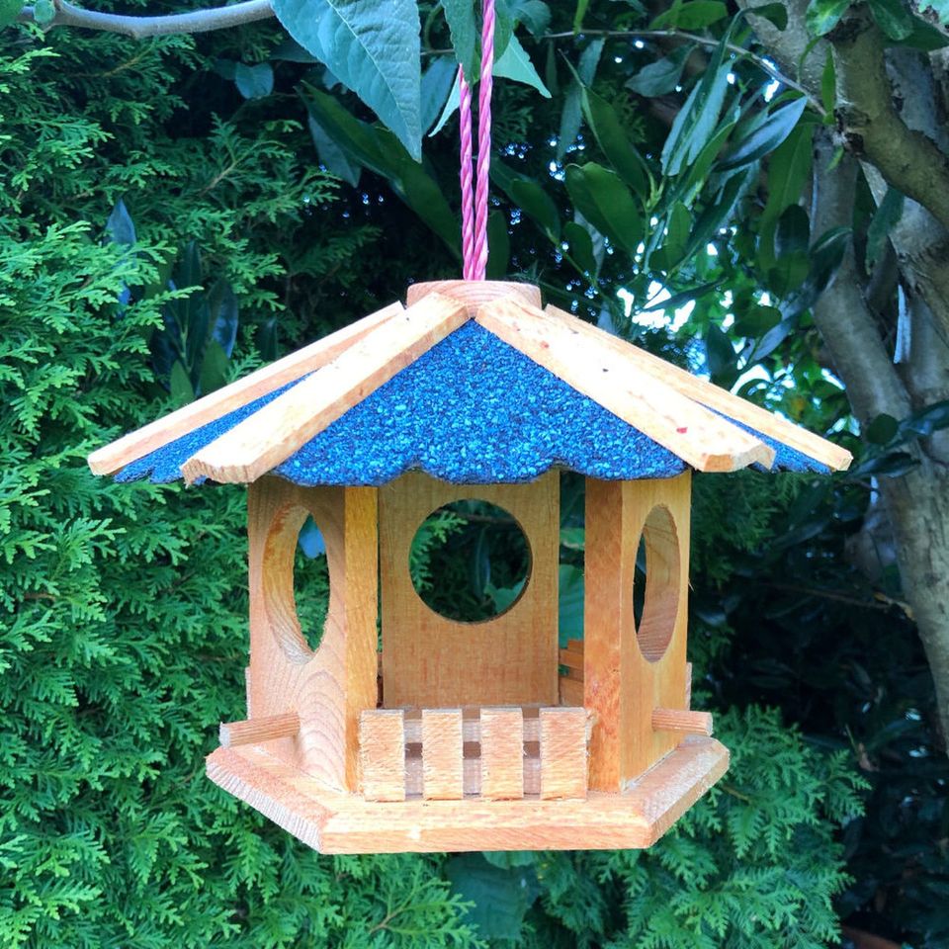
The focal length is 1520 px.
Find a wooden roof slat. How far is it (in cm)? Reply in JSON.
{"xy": [234, 393], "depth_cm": 68.5}
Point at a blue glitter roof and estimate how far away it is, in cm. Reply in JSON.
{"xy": [462, 426], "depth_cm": 58.1}
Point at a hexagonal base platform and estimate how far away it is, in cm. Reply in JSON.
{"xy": [468, 816], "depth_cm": 61.1}
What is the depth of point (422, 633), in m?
0.78
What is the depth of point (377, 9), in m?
0.45
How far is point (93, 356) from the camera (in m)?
0.91
